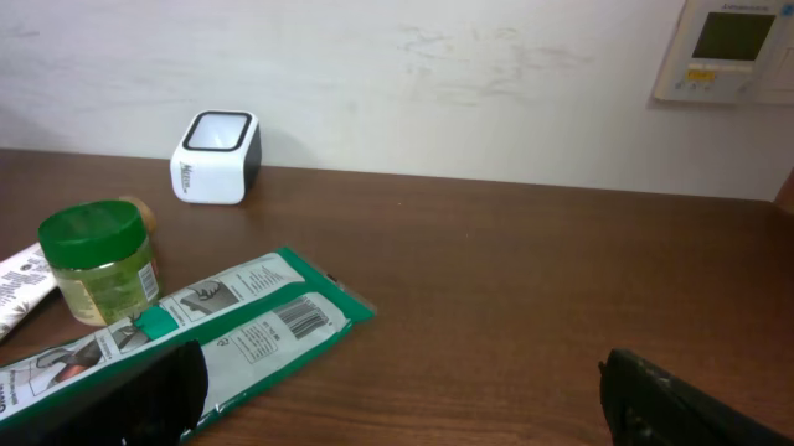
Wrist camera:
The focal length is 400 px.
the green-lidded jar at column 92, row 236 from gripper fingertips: 0.289 metres
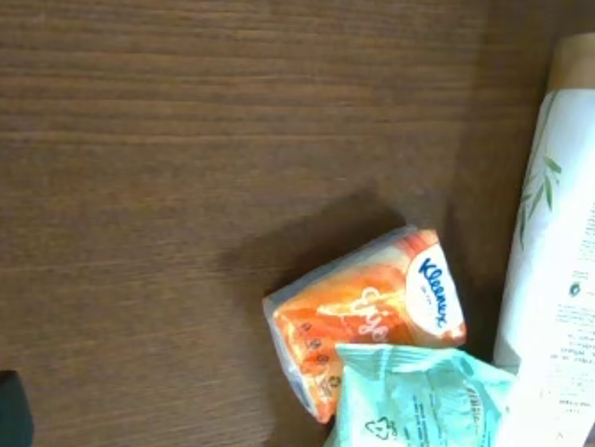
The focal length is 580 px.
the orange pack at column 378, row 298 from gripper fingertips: 0.133 metres
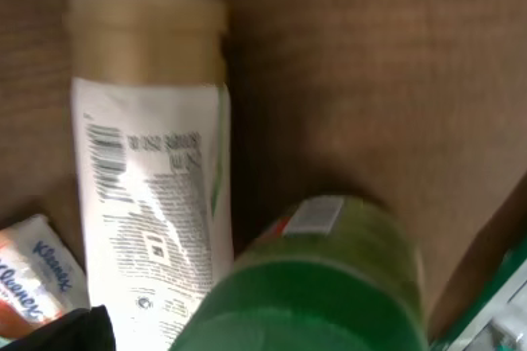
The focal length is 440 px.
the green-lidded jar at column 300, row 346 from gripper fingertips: 0.006 metres
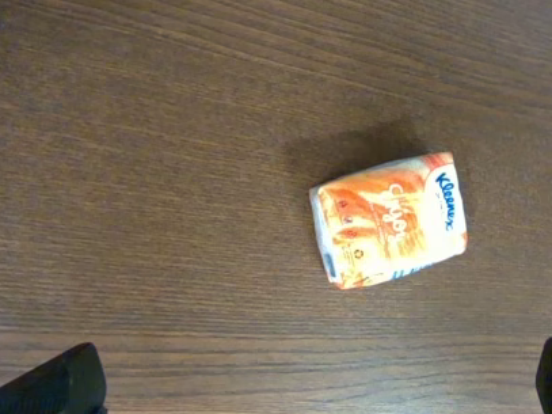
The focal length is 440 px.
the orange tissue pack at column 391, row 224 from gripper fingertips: 0.128 metres
